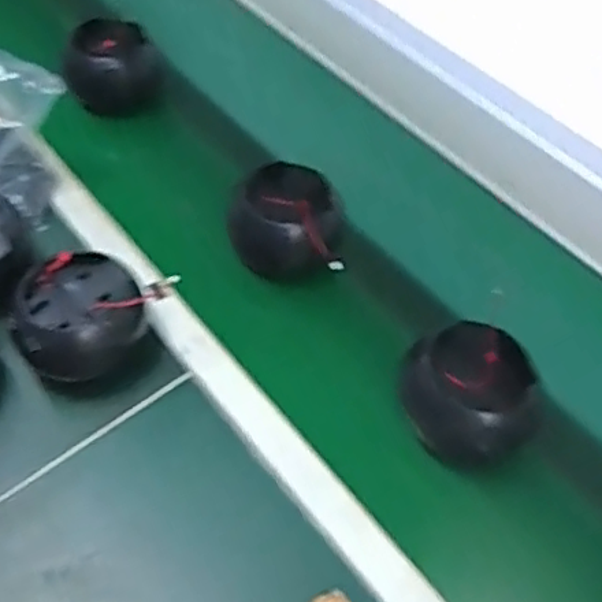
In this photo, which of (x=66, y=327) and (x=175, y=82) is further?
(x=175, y=82)

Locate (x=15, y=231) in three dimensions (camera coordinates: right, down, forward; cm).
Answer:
(-30.7, -7.5, 82.5)

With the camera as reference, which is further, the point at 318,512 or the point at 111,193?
the point at 111,193

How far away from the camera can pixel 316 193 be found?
2.733 ft

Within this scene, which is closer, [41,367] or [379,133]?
[41,367]

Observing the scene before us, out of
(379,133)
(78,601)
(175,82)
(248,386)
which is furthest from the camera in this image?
(379,133)

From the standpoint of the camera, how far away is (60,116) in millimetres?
1049

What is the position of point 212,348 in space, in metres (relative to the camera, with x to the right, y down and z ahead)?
(-0.096, 0.050, 0.850)

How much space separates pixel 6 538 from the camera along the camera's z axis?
0.706 m

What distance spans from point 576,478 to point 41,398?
52.1 cm

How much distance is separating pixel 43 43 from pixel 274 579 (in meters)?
1.224

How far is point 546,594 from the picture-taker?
0.780 m

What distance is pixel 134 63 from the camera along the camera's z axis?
995mm

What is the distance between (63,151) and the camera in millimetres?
1092

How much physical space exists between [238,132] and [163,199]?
0.168 metres

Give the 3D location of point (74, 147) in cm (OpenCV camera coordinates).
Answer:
(-32.5, -22.1, 109.1)

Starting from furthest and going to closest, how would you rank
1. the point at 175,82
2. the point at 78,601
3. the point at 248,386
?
the point at 175,82
the point at 248,386
the point at 78,601

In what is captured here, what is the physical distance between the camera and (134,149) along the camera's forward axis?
1.102 metres

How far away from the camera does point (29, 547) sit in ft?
2.311

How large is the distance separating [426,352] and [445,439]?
0.279ft

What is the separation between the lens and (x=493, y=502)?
0.823 m

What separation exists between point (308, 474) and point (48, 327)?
286 millimetres

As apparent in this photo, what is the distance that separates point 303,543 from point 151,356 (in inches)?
9.26
